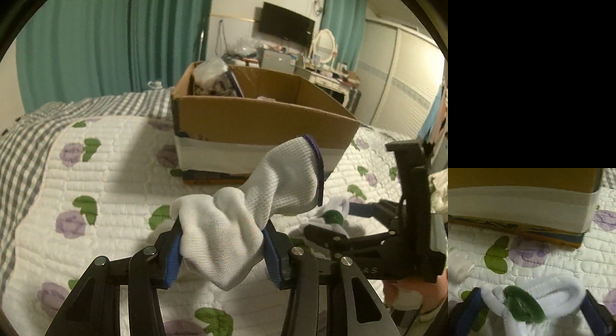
Q: Camera distance of the point at 605,210 (millimeters)? Number only.
A: 170
Q: Depth of the blurry fuzzy sock at 532,303 from the viewer (millimeters)? Number only.
A: 91
Q: What's the 3D distance the blurry fuzzy sock at 532,303 to the point at 578,282 (millimeters)? Number only.
A: 41
Q: Give the depth of the point at 451,294 relative to the camera. In millimeters, please. Number only.
A: 127
